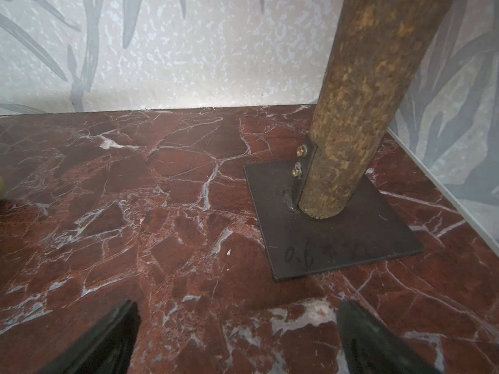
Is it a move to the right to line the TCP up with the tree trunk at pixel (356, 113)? yes
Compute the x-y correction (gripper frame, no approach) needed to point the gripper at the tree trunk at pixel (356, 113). right by 0.077 m and up by 0.068 m
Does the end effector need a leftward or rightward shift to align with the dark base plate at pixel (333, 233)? right
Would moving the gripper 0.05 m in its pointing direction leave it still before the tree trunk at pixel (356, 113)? yes
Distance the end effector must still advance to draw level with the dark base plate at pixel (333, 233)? 0.106 m
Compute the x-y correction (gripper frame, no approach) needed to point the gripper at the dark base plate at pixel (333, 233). right by 0.094 m and down by 0.042 m
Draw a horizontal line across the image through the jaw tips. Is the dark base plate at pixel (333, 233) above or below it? above
